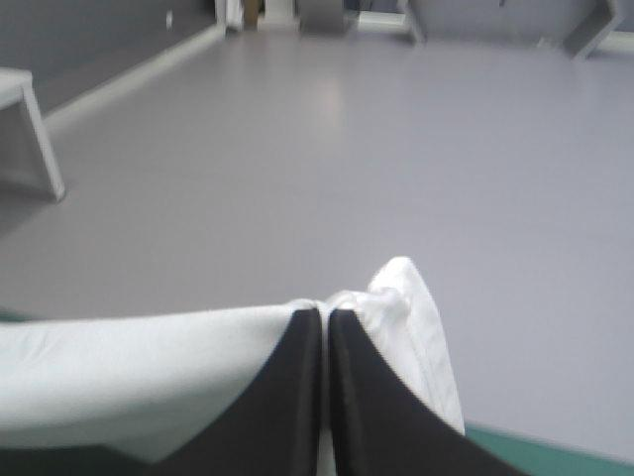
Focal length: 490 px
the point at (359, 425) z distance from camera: 72 millimeters
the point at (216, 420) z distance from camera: 73 millimeters
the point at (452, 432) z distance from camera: 70 millimeters
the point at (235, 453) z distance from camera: 64 millimeters
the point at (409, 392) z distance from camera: 81 millimeters
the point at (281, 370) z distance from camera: 89 millimeters
